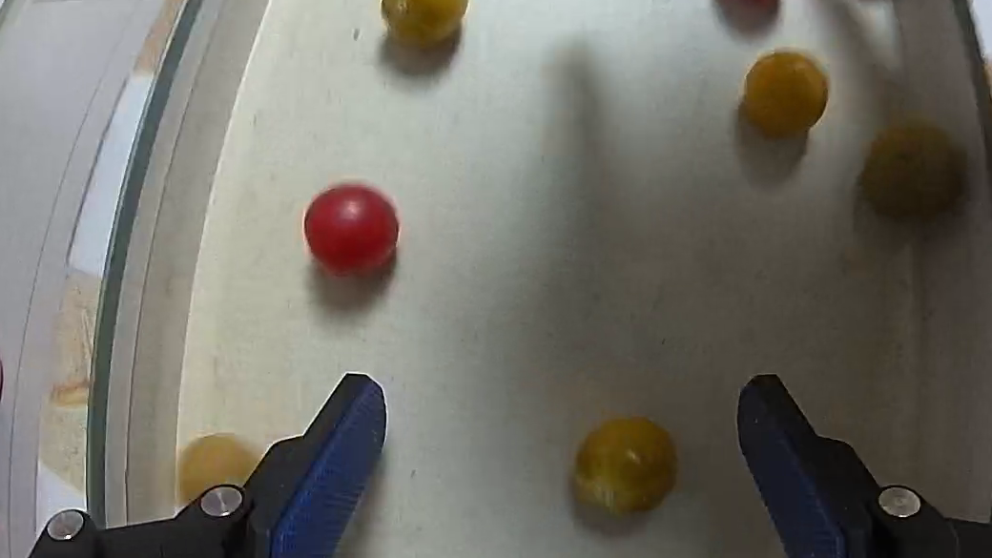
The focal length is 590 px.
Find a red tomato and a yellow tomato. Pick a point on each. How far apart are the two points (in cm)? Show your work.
Red tomato: pixel (351, 227), depth ≈ 12.2 cm
Yellow tomato: pixel (627, 460), depth ≈ 11.8 cm
Gap across the image ≈ 7.7 cm
Depth gap = 12.2 - 11.8 = 0.4 cm
Straight-line distance = sqrt(gap across the image^2 + depth gap^2) = sqrt(7.7^2 + 0.4^2) = 7.7 cm
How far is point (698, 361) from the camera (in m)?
0.133
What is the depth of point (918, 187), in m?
0.127
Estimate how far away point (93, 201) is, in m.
0.143
